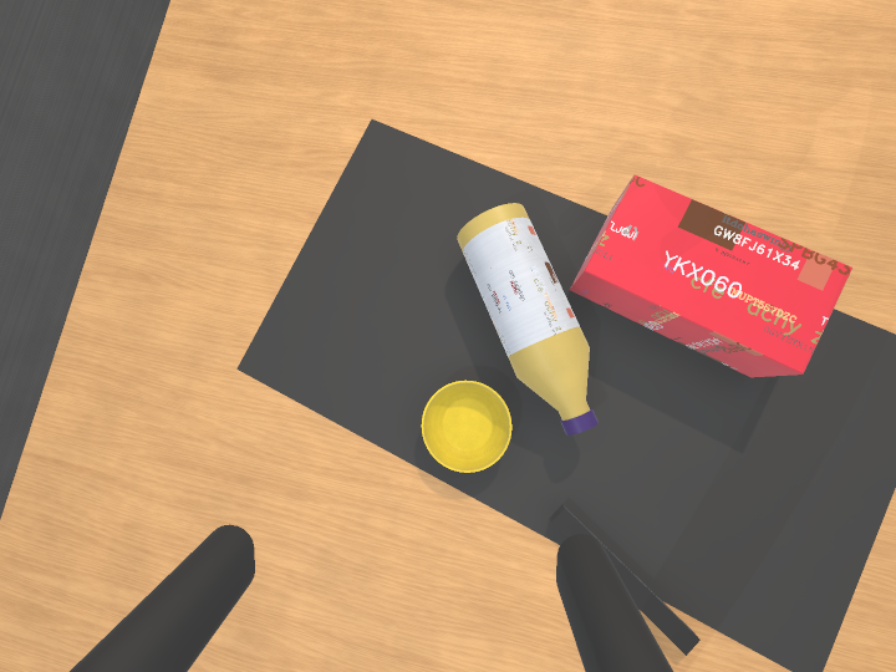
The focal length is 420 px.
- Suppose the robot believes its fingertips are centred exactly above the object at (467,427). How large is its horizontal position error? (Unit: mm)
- 11 mm.
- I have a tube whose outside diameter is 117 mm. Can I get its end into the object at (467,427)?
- No.
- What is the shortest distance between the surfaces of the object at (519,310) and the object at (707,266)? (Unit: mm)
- 16 mm.
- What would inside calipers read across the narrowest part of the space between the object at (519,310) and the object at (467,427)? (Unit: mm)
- 23 mm.
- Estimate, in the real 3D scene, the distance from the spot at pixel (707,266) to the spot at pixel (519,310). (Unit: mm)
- 158 mm.
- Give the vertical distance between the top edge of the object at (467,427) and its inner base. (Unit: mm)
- 23 mm.
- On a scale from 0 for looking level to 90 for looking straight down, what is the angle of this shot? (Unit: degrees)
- 80 deg.
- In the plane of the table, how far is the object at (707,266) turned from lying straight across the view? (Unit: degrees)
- 28 deg.
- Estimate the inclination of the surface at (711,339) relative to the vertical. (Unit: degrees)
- 1 deg.
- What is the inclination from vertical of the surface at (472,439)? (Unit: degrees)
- 90 deg.
